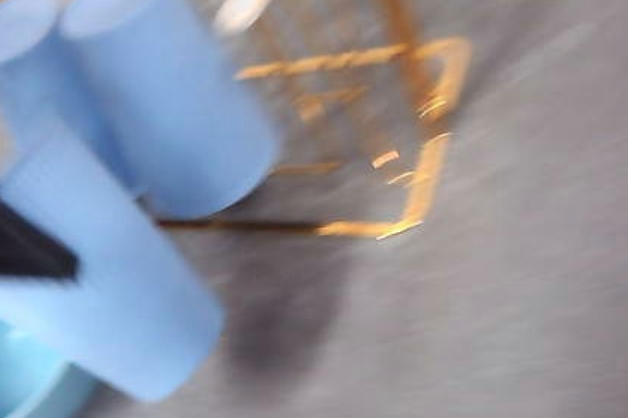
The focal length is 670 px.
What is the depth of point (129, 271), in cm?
23.5
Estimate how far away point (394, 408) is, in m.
0.311
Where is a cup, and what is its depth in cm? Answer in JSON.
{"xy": [197, 135], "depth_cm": 33.5}
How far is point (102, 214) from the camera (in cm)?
22.2
